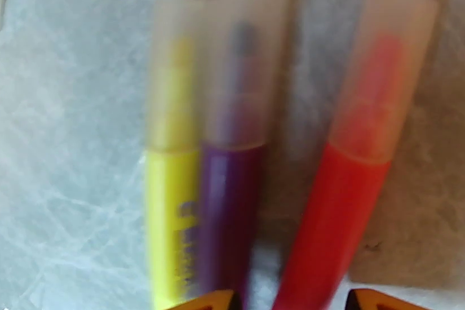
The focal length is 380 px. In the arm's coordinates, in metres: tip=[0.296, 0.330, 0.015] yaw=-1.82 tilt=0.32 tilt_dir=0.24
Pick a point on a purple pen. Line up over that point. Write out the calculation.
Purple pen: pixel (226, 213)
Where the gripper would land: (291, 295)
Offset right in the image ≈ -0.016 m
Offset up in the image ≈ 0.024 m
Image right, in the arm's axes = (cos(yaw), sin(yaw)) = (cos(-1.82), sin(-1.82)) = (-0.247, -0.969)
Image up, in the arm's axes = (-sin(yaw), cos(yaw)) = (0.969, -0.247)
Move = offset right × image right + offset up × image up = -0.016 × (-0.247, -0.969) + 0.024 × (0.969, -0.247) = (0.027, 0.010) m
New position = tip + move = (0.296, 0.330) + (0.027, 0.010) = (0.323, 0.340) m
Distance to move = √(0.027² + 0.010²) = 0.029 m
Lined up before moving (within 0.02 m)? 0.029 ≥ 0.02, so no
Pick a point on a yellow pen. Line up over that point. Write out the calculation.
Yellow pen: pixel (170, 219)
Where the gripper would land: (291, 295)
Offset right in the image ≈ -0.031 m
Offset up in the image ≈ 0.021 m
Image right, in the arm's axes = (cos(yaw), sin(yaw)) = (cos(-1.82), sin(-1.82)) = (-0.247, -0.969)
Image up, in the arm's axes = (-sin(yaw), cos(yaw)) = (0.969, -0.247)
Move = offset right × image right + offset up × image up = -0.031 × (-0.247, -0.969) + 0.021 × (0.969, -0.247) = (0.028, 0.025) m
New position = tip + move = (0.296, 0.330) + (0.028, 0.025) = (0.324, 0.355) m
Distance to move = √(0.028² + 0.025²) = 0.038 m
Lined up before moving (within 0.02 m)? 0.038 ≥ 0.02, so no
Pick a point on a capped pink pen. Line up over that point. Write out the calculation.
Capped pink pen: pixel (348, 191)
Where the gripper would land: (291, 295)
Offset right in the image ≈ 0.012 m
Offset up in the image ≈ 0.032 m
Image right, in the arm's axes = (cos(yaw), sin(yaw)) = (cos(-1.82), sin(-1.82)) = (-0.247, -0.969)
Image up, in the arm's axes = (-sin(yaw), cos(yaw)) = (0.969, -0.247)
Move = offset right × image right + offset up × image up = 0.012 × (-0.247, -0.969) + 0.032 × (0.969, -0.247) = (0.028, -0.020) m
New position = tip + move = (0.296, 0.330) + (0.028, -0.020) = (0.324, 0.310) m
Distance to move = √(0.028² + (-0.020)²) = 0.034 m
Lined up before moving (within 0.02 m)? 0.034 ≥ 0.02, so no
